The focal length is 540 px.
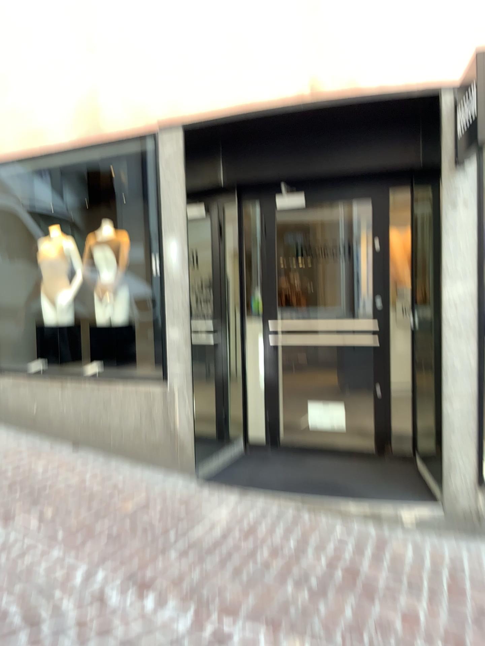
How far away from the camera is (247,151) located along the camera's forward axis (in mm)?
4203

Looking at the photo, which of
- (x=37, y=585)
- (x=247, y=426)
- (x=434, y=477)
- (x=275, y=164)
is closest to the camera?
(x=37, y=585)

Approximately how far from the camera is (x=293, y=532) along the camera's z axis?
321 centimetres

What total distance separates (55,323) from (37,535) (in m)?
2.25

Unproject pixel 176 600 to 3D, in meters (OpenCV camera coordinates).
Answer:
(-0.31, 1.29, 2.50)

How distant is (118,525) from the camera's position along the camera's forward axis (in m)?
3.16

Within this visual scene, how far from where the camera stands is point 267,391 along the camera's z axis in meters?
5.00

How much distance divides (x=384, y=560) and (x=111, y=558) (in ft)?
4.83

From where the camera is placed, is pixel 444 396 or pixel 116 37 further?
pixel 116 37

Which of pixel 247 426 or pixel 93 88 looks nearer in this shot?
pixel 93 88

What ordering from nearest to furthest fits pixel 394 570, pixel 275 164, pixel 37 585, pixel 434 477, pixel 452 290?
pixel 37 585 < pixel 394 570 < pixel 452 290 < pixel 434 477 < pixel 275 164

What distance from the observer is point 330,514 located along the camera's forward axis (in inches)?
135

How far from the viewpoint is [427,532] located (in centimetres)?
327

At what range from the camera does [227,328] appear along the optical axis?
4953 mm

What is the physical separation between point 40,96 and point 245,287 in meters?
2.27

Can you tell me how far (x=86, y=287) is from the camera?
15.6 ft

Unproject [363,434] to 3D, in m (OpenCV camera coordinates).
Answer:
(1.09, 1.02, 4.91)

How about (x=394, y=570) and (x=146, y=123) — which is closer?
(x=394, y=570)

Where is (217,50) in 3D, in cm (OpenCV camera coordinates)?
(-17, -179, 358)

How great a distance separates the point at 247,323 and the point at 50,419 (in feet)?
6.07

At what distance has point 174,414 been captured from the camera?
3869mm

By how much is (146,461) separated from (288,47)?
9.91ft

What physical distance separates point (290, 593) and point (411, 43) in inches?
123
